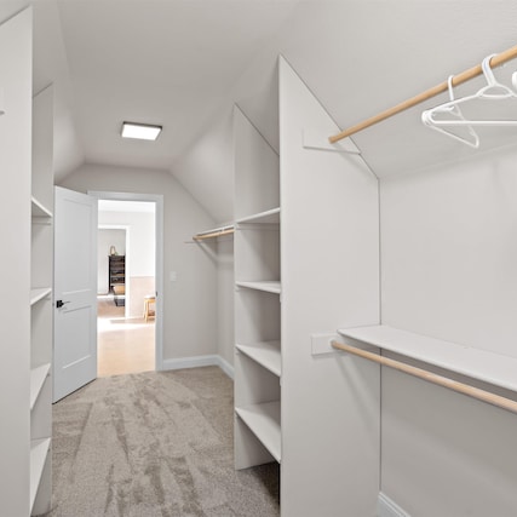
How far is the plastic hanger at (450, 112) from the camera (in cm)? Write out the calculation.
Endpoints: (425, 109), (478, 147)
Real size ≈ 25.6 cm
Size in pixels = √((478 - 425)² + (147 - 109)²) = 65 px
Focal length ≈ 330 px
Distance from the camera = focal length · real size / size in pixels = 330 · 25.6 / 65 = 130.0 cm
